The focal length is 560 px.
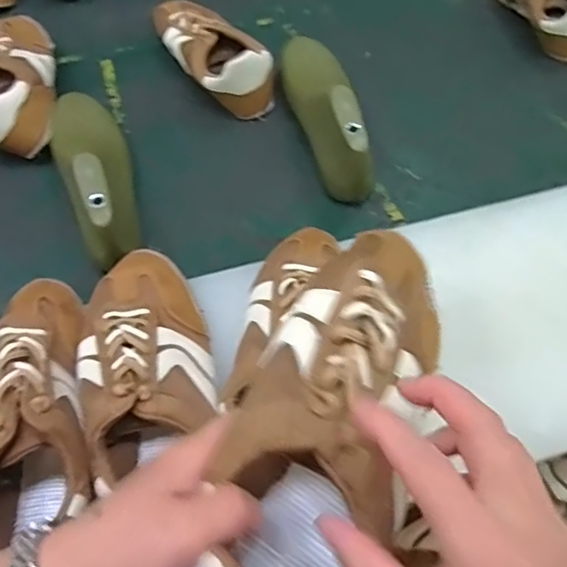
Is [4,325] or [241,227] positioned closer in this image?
[4,325]

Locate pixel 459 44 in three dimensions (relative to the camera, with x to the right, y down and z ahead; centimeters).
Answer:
(25.0, -34.1, 80.3)

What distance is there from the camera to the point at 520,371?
0.526 meters

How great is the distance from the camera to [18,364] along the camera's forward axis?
1.371 feet

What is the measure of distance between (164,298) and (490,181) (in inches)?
16.47

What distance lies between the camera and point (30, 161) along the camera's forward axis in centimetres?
65.8

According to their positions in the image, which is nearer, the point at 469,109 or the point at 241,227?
the point at 241,227

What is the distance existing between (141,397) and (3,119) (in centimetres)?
39.8

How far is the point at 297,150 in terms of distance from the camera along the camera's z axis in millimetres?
693

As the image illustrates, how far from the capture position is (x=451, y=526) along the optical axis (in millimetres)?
211

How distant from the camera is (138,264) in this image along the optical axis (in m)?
0.507

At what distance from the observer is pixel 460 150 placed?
702mm

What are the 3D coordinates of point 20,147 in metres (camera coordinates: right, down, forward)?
(-0.310, -0.160, 0.629)

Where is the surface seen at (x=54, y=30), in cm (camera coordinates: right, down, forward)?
(-34.5, -38.1, 80.2)

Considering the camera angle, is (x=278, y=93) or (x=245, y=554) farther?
(x=278, y=93)

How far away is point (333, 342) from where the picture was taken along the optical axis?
29.2 centimetres

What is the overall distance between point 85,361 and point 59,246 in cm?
19.7

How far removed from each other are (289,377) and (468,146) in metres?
0.532

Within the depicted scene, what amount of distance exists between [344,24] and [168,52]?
0.879 feet

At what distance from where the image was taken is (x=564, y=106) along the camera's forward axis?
0.742 meters

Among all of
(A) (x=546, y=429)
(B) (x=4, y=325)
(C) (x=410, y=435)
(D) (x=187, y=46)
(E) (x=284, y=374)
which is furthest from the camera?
(D) (x=187, y=46)

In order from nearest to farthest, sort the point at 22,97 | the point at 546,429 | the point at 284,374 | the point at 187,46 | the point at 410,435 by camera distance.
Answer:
the point at 410,435, the point at 284,374, the point at 546,429, the point at 22,97, the point at 187,46

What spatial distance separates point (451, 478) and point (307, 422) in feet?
0.225
